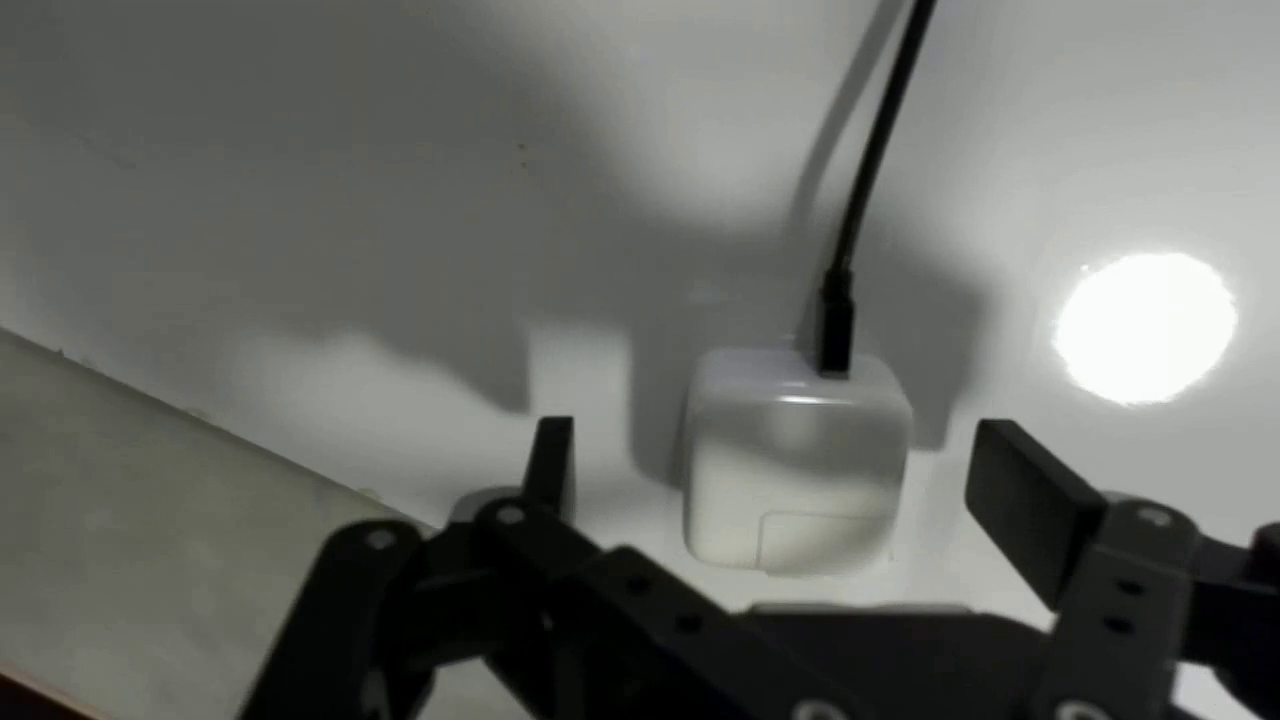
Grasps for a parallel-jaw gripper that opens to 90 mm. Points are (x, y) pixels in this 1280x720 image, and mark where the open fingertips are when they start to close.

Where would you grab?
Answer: [[642, 391], [947, 414]]

